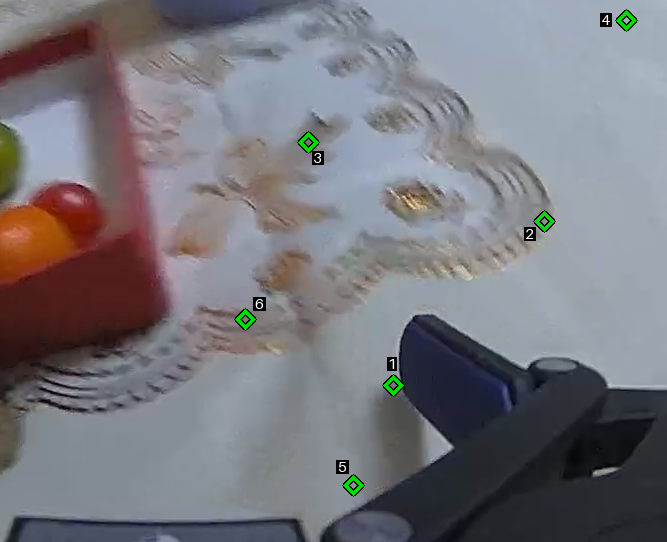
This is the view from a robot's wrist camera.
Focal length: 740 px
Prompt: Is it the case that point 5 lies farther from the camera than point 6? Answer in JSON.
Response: {"estimate": false}

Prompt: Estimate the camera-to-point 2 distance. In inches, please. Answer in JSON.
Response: {"estimate_in": 8}

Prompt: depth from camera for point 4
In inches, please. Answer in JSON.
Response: {"estimate_in": 11}

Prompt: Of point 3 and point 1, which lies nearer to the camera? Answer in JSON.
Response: {"estimate": "point 1"}

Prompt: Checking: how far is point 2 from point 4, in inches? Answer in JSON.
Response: {"estimate_in": 5}

